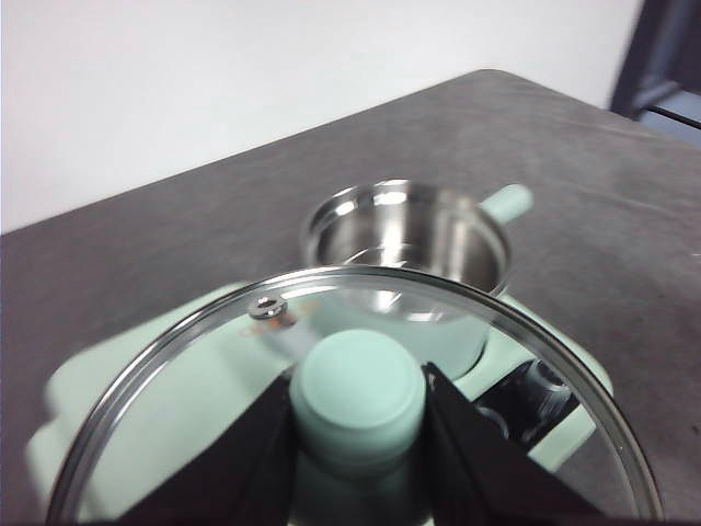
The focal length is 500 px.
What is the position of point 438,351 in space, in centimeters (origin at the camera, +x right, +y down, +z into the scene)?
(5.5, 6.0, 34.1)

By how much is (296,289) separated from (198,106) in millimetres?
546

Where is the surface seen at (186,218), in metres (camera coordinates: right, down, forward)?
(-0.210, -0.055, 0.610)

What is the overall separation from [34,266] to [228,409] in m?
0.388

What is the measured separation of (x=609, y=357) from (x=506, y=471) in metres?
0.460

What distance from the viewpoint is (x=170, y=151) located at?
66.2 cm

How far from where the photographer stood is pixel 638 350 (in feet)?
1.593

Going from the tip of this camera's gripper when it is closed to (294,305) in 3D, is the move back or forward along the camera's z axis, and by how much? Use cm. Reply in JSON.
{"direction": "forward", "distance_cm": 6.7}

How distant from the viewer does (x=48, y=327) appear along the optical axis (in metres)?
0.478

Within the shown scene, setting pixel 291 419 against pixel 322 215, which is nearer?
pixel 291 419

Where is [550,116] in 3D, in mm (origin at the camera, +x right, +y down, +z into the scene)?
(326, -250, 850)

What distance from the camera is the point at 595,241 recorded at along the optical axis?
60.7cm

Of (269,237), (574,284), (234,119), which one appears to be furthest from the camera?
(234,119)

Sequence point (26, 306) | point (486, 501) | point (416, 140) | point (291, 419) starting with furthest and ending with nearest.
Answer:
point (416, 140) > point (26, 306) > point (291, 419) > point (486, 501)

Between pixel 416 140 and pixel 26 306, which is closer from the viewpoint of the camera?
pixel 26 306

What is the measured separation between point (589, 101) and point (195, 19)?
46.27 inches

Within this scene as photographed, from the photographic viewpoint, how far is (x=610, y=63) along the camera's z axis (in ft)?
4.452

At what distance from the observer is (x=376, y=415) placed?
100mm

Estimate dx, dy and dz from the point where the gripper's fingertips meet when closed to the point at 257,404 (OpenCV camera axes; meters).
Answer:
(-0.021, -0.001, -0.023)

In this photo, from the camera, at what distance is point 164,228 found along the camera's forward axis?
593 millimetres

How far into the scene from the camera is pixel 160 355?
0.533ft

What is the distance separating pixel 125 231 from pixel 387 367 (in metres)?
0.554

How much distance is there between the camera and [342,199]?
1.353ft

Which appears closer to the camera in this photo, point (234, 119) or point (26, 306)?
point (26, 306)

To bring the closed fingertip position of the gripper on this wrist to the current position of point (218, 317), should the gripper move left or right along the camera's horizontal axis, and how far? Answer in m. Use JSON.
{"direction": "left", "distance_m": 0.049}

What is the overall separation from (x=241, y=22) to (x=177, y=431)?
53.0 centimetres

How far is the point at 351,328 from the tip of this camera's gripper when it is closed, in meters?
0.080
